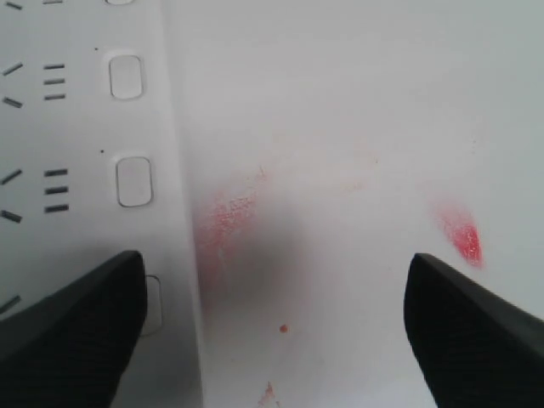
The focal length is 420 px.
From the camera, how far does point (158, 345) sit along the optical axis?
0.130m

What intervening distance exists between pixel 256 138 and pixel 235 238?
1.80 inches

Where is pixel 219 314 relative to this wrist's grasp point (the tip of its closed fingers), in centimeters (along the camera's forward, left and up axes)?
(4.2, 2.2, -1.6)

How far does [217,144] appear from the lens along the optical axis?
0.599 ft

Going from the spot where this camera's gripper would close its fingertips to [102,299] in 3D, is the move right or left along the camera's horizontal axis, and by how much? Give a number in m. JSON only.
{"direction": "left", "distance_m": 0.039}

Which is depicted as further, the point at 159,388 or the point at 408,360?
the point at 408,360

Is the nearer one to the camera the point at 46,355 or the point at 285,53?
the point at 46,355

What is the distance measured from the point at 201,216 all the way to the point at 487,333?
11.7 centimetres

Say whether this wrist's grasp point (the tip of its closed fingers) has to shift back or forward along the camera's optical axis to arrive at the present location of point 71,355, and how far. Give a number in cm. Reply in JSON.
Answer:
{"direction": "back", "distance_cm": 3.9}

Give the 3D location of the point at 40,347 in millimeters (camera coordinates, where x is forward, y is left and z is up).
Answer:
(69, 38, -27)

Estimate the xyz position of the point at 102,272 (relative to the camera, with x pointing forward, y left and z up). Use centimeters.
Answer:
(10.0, 4.0, -2.0)

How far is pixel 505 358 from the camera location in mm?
74

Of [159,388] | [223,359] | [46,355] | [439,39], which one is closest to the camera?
[46,355]

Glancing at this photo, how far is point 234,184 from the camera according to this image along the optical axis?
0.178m

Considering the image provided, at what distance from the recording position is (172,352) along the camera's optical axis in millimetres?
130

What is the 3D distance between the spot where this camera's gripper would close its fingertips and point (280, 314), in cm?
4.8

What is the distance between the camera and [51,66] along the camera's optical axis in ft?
0.505

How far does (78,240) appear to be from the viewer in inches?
5.33

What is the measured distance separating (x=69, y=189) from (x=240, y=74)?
3.63 inches

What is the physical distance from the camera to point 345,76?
0.199m

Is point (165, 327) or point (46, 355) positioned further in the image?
point (165, 327)

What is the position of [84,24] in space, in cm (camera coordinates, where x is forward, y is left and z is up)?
(16.1, 7.1, 6.1)

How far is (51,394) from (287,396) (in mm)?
103

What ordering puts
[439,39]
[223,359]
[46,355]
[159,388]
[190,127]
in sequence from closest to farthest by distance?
[46,355], [159,388], [223,359], [190,127], [439,39]

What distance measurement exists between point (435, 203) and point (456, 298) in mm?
98

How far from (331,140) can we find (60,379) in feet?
0.461

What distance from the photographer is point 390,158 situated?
0.619ft
